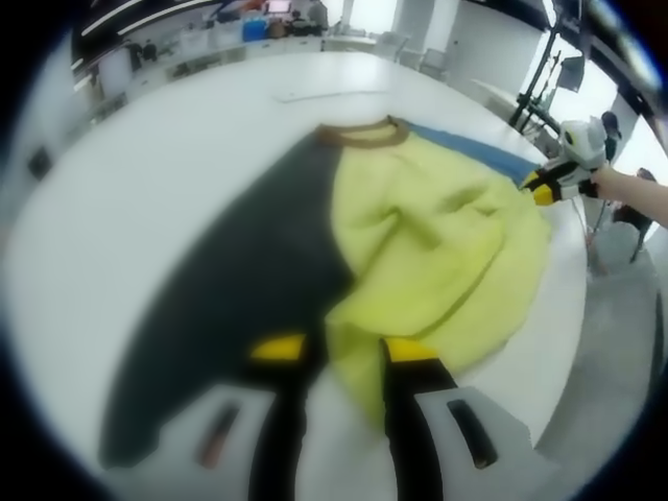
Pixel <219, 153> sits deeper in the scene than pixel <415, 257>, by 48 mm.
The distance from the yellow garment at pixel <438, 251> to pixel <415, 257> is 22 mm.
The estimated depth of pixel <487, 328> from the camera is 140 mm.
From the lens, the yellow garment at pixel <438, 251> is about 171 mm away.
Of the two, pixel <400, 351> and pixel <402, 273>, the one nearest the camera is pixel <400, 351>.
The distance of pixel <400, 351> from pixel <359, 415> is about 54 mm.
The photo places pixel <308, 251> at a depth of 157 mm.
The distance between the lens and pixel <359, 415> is 103 mm.
